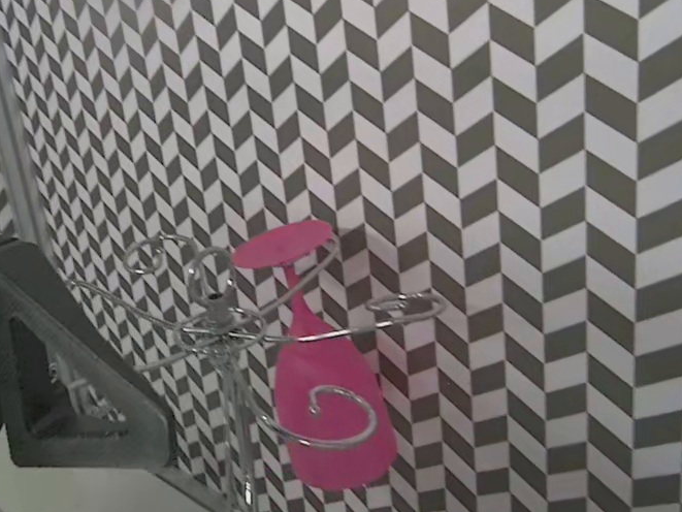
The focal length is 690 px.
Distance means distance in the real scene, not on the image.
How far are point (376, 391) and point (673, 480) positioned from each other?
7.04 inches

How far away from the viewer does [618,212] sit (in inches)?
16.36

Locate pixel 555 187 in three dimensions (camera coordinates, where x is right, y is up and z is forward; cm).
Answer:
(11.0, 3.8, 42.9)

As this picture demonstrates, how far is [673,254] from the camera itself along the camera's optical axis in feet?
1.337

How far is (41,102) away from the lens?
0.710 meters

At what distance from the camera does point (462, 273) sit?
0.484 metres

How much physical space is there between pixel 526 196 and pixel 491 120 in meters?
0.045

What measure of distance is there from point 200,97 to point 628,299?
32.6 cm

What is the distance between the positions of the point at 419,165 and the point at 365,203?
51 millimetres

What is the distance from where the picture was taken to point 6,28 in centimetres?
70.2

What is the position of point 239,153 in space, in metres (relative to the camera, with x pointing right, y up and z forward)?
(-0.082, 0.078, 0.565)

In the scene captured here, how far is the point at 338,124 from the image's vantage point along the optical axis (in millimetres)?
499

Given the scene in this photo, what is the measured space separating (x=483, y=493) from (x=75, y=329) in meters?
0.408

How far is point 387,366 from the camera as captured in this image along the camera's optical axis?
21.66 inches

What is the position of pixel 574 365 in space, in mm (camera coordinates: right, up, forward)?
(125, -56, 462)

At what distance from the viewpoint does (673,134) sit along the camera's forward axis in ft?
1.270

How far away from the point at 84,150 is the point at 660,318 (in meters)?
0.515

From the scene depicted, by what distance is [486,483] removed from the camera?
530 millimetres
